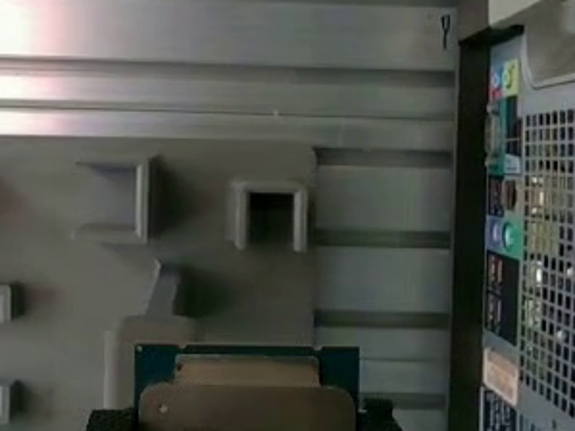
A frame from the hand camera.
1. How far is the point at 462,193 from where the picture was taken?
Approximately 14.7 inches.
2. the depth at the point at 264,0?
Approximately 14.7 inches.
3. I'd like the distance from the camera to the point at 175,166.
Approximately 14.4 inches.
